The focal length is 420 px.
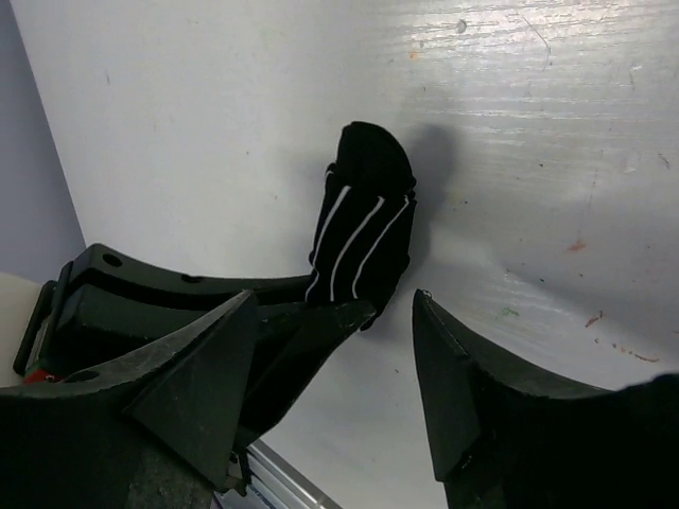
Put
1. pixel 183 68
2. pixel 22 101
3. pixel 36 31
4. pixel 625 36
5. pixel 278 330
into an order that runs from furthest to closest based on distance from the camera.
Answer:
pixel 22 101 > pixel 36 31 > pixel 183 68 > pixel 278 330 > pixel 625 36

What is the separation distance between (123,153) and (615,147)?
15.37 inches

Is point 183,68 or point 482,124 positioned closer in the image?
point 482,124

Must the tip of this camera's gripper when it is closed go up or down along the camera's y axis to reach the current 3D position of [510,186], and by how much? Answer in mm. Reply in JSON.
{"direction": "up", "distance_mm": 43}

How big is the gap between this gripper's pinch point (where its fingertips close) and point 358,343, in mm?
98

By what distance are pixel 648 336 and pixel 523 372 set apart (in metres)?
0.087

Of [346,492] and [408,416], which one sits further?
[346,492]

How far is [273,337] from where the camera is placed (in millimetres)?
180

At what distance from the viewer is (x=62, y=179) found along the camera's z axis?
0.568 meters

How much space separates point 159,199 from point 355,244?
0.835 ft

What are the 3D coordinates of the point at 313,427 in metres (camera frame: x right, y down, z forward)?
(-0.026, 0.130, 0.308)

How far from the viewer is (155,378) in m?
0.076

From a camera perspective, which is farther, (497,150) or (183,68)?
(183,68)

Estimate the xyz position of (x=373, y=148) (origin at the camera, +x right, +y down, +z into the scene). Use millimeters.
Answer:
(9, -37, 151)

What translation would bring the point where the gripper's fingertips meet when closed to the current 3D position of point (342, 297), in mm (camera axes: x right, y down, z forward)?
(3, 2, 40)

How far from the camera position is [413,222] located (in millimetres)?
186

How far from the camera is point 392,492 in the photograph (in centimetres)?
26.6

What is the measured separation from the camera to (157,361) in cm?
8.5

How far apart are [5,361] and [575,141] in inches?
7.67

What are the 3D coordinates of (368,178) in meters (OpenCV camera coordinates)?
(0.008, -0.027, 0.155)

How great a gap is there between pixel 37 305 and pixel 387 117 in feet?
0.510

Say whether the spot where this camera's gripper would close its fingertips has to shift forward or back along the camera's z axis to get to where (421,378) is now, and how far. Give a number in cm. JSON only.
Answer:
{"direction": "back", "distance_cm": 2.1}

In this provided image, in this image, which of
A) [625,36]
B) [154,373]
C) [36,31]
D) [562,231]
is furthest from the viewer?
[36,31]

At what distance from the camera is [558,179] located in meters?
0.140

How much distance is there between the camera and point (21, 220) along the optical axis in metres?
0.546

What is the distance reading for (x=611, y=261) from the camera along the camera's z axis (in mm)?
137

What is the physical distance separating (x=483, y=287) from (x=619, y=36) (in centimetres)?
9.7
